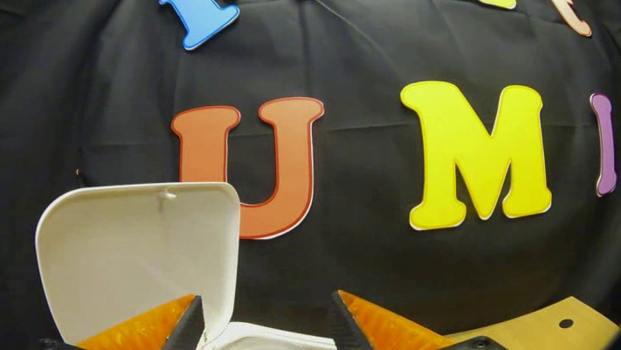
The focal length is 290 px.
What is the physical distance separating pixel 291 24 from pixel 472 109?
446 mm

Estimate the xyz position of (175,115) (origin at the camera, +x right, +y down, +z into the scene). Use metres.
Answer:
(-0.283, -0.147, 0.535)

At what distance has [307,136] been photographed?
1.698ft

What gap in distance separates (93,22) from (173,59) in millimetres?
350

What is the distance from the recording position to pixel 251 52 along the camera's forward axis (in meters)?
0.560

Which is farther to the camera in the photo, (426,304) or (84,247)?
(426,304)

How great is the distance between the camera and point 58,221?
0.091 m

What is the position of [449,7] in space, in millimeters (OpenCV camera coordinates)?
(371, -476, 523)

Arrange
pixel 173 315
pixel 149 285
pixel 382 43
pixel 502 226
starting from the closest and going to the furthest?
pixel 173 315 → pixel 149 285 → pixel 502 226 → pixel 382 43

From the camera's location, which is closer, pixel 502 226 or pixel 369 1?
pixel 502 226

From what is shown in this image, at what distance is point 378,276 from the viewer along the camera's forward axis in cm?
47.6

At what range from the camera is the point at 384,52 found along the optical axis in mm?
522

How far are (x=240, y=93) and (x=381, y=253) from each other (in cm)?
45.1

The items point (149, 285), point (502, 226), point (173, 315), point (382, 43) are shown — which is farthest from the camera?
point (382, 43)

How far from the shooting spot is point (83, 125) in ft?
1.684

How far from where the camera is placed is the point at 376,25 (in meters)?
0.532

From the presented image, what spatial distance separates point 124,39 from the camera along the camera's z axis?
1.831 feet

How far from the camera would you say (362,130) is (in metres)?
0.508

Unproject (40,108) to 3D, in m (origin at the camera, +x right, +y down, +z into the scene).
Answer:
(-0.618, -0.188, 0.404)

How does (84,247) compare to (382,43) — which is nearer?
(84,247)

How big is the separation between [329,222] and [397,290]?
0.669 feet

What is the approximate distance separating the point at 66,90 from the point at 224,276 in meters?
0.670

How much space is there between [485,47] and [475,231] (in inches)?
18.42
